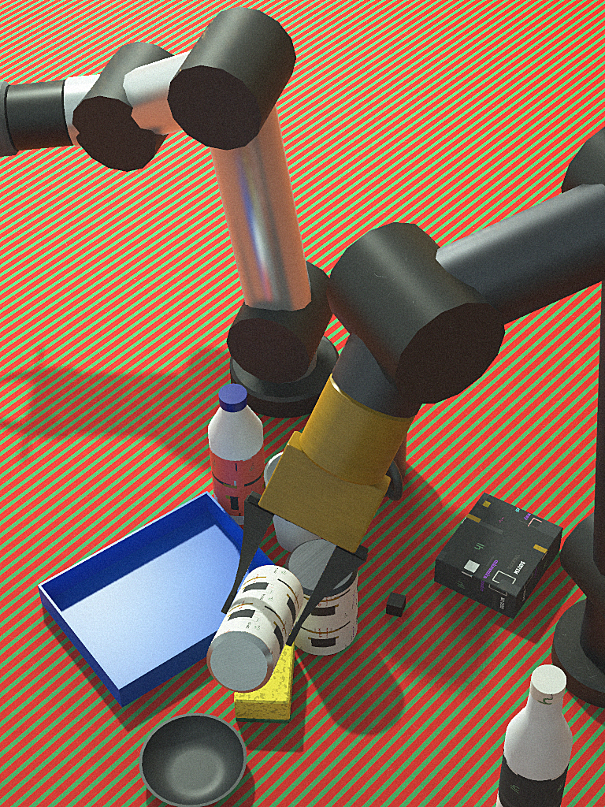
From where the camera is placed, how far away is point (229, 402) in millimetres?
1659

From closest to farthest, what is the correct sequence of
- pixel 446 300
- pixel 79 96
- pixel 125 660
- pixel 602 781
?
1. pixel 446 300
2. pixel 602 781
3. pixel 125 660
4. pixel 79 96

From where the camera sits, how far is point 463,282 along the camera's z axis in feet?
3.735

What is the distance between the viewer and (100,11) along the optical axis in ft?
8.239

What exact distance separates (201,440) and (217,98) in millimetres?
450

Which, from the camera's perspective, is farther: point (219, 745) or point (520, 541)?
point (520, 541)

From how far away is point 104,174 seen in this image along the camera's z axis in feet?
7.291

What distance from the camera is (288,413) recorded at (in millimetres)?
1880

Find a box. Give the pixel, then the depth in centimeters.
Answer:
(498, 555), 169.0 centimeters

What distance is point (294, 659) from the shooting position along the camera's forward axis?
1640 mm

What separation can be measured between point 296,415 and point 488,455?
0.762 feet

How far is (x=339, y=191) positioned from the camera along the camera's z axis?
2.187m

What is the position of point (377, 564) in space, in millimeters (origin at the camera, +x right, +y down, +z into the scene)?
(83, 177, 1736)

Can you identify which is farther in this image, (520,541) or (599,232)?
(520,541)

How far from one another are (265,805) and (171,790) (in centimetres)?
9.3

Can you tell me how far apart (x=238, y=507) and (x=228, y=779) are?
328 millimetres

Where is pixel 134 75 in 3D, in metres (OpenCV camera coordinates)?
(-0.185, -0.360, 1.736)

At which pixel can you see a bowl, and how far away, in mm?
(192, 760), 1566 mm

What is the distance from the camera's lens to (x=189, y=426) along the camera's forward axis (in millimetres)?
1884
